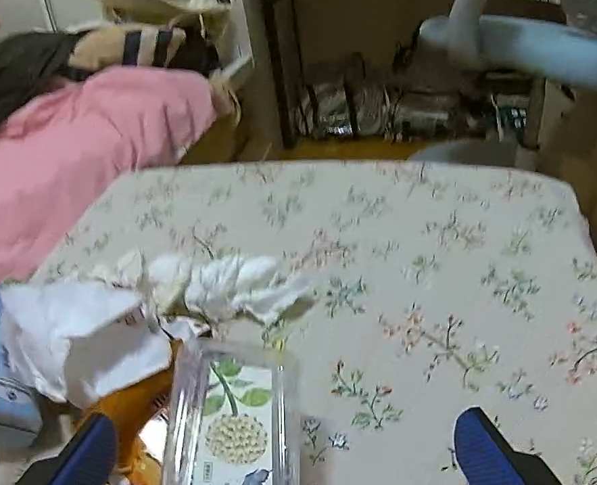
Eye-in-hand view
Prompt: Is the spot at (454, 46) more in the foreground than the spot at (155, 6)?
Response: Yes

Prompt: Would the spot at (477, 32) be farther from the viewpoint than the spot at (296, 82)?
Response: No

Prompt: How far into the scene is the spot at (379, 467), counting from the camera?
Response: 185 mm

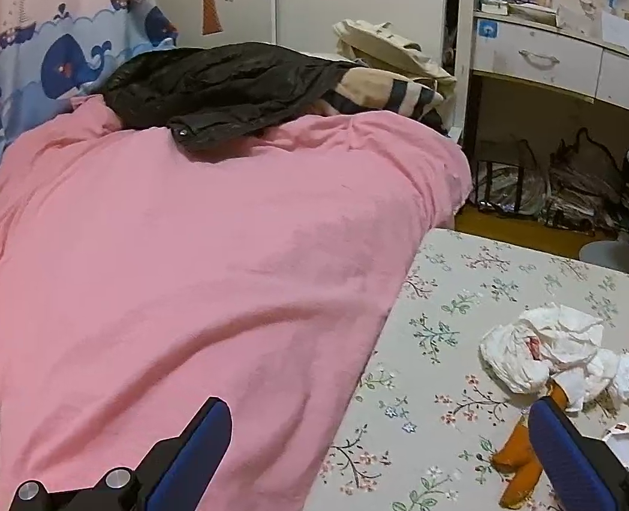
Prompt: Is the spot at (613, 158) more in the foreground than the spot at (277, 108)?
Response: No

Prompt: Would the spot at (89, 250) be farther from the viewpoint than the spot at (92, 194)?
Response: No

Prompt: How far into the scene is the spot at (604, 125), counting from the camera?
Response: 1182 mm

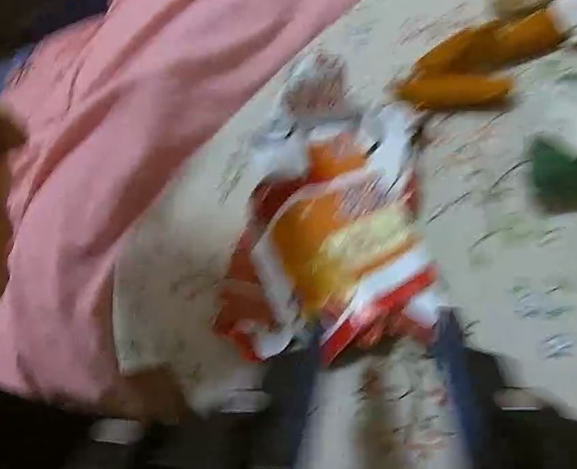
Prompt: Is the spot at (155, 303) more in the foreground than the spot at (316, 236)?
Response: No

Prompt: Would the spot at (164, 459) be farther from the viewpoint than the spot at (245, 342)?
Response: No

Prompt: How far into the scene is the spot at (532, 314), counting from the camera?
Response: 123 mm

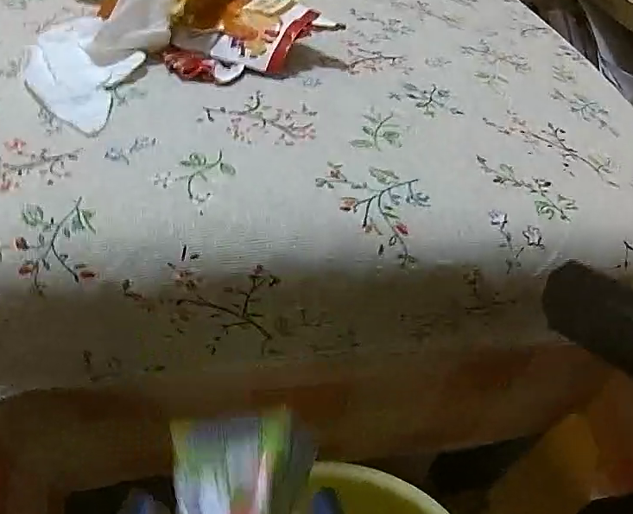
Prompt: Is the spot at (275, 401) more in the foreground than the spot at (346, 266)?
Response: No

Prompt: Would the spot at (577, 340) be farther from the viewpoint than the spot at (137, 159)?
Response: No

Prompt: How far into the scene is the spot at (144, 142), counting from the camera?
Response: 222 mm

